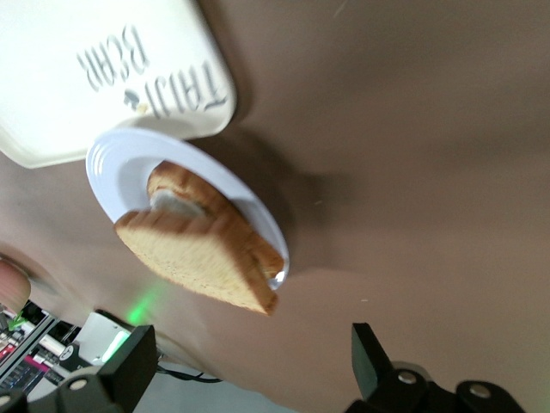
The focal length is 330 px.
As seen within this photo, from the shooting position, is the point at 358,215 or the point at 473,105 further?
the point at 358,215

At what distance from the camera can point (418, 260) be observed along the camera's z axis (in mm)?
273

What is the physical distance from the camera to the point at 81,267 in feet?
2.22

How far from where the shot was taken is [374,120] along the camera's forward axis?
205 millimetres

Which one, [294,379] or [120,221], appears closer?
[120,221]

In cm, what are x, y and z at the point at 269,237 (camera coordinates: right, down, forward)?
(-0.6, 2.4, 27.6)

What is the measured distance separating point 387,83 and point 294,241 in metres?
0.18

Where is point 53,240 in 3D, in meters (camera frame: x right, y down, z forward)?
(-0.424, 0.062, 0.626)

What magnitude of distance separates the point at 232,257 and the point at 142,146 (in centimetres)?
11.6

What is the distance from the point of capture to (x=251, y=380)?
746 mm

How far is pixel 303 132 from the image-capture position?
0.23 metres

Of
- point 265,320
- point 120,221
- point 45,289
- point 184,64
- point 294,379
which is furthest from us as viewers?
point 45,289

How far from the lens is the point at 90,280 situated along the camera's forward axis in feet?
2.35

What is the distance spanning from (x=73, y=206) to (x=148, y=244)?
27.6cm

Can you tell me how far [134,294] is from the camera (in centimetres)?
65.9

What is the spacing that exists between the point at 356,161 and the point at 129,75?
18.6 cm

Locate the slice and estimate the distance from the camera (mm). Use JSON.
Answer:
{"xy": [193, 254], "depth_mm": 260}

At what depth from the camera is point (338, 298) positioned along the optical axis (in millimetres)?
361
